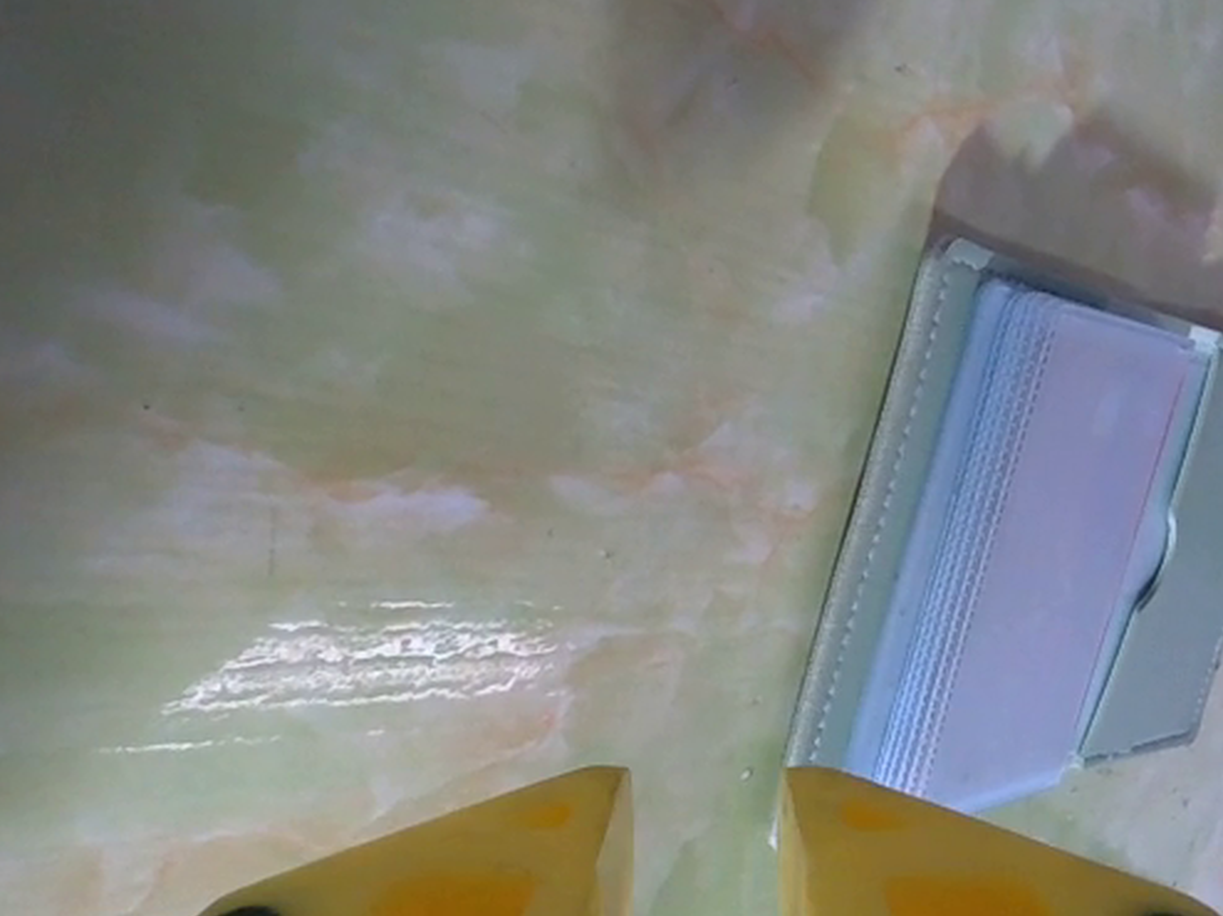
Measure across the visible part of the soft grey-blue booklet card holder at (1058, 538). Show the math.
Physical span ≈ 10.1 cm
Edge pixels: (1090, 758), (1212, 332)
Span in pixels = √((1212 − 1090)² + (758 − 332)²) = 443 px
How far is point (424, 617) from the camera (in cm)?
11.6
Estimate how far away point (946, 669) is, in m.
0.165
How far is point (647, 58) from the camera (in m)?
0.114
